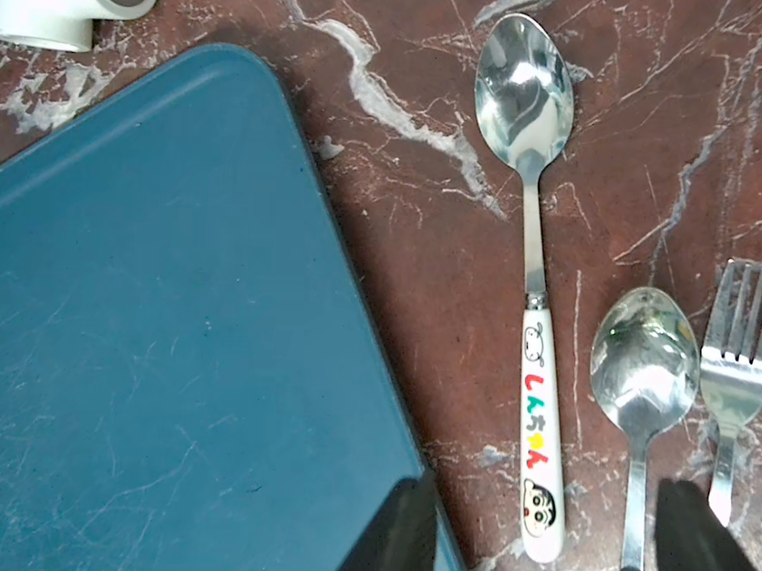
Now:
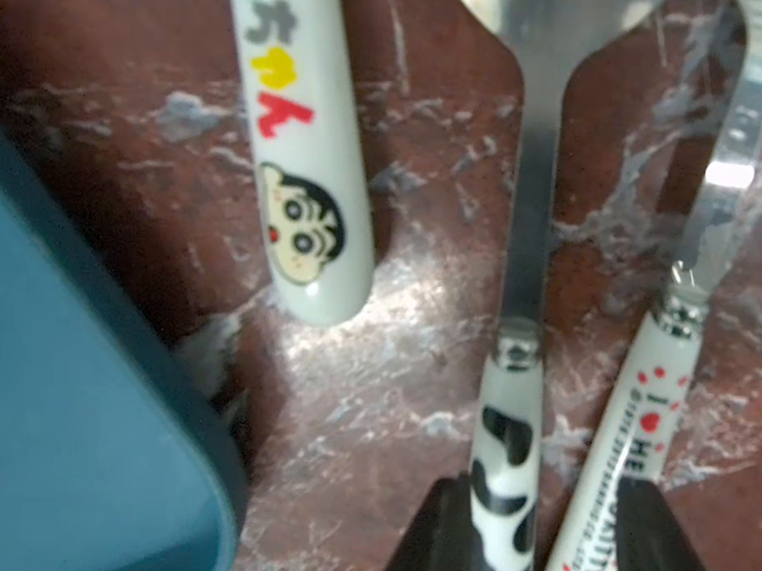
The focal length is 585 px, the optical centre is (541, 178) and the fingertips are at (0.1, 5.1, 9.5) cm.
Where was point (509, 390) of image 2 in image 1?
out of view
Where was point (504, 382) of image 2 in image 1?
out of view
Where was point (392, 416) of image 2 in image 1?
out of view
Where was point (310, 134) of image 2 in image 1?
[546, 467]
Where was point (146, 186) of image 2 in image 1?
[467, 487]
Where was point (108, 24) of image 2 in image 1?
[467, 416]
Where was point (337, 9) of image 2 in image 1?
[557, 417]
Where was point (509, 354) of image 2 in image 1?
out of view
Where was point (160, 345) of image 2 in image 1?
[466, 568]
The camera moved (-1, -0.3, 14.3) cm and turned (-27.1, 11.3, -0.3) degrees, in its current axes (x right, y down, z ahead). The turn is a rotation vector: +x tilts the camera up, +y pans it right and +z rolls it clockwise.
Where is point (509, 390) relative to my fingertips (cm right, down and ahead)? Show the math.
In image 1: out of view, so can't triangulate
Estimated depth: about 9.9 cm
Right of the camera: about -0.5 cm
Down from the camera: about 3.3 cm
Offset = (right, down, depth) - fingertips = (-0.5, 3.3, 9.9) - (0.1, 5.1, 9.5) = (-0.6, -1.8, 0.4) cm
Between the fingers? maybe
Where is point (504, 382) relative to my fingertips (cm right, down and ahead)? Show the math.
In image 1: out of view, so can't triangulate
Estimated depth: about 9.9 cm
Right of the camera: about -0.6 cm
Down from the camera: about 3.2 cm
Offset = (right, down, depth) - fingertips = (-0.6, 3.2, 9.9) - (0.1, 5.1, 9.5) = (-0.7, -1.9, 0.4) cm
Between the fingers? maybe
